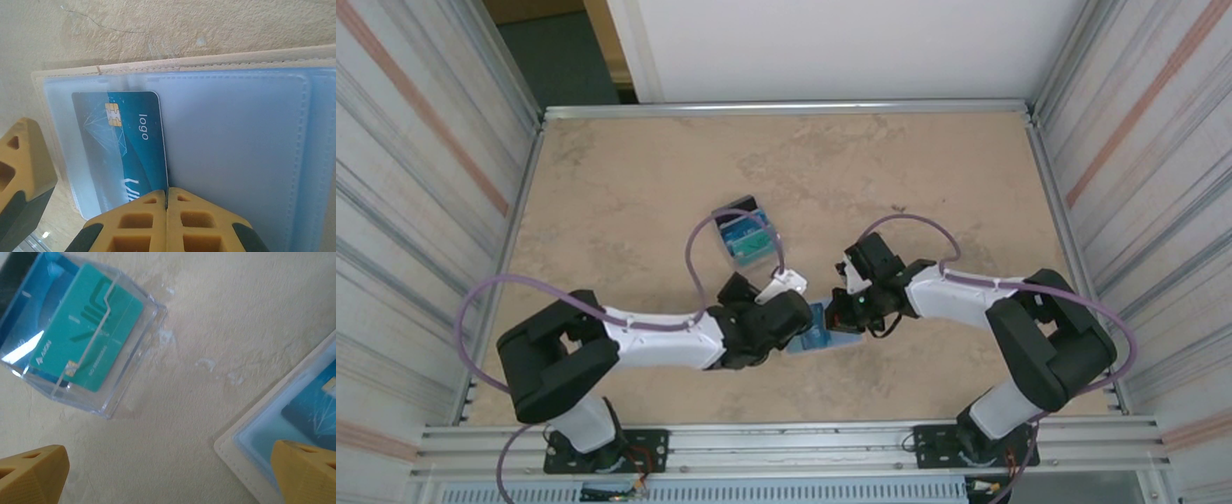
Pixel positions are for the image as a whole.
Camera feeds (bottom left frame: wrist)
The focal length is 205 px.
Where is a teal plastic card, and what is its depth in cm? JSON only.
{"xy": [87, 331], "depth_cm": 15.9}
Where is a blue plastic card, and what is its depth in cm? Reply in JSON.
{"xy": [26, 312], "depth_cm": 15.7}
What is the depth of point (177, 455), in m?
0.137
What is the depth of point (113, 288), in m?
0.162
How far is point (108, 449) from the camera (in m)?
0.162
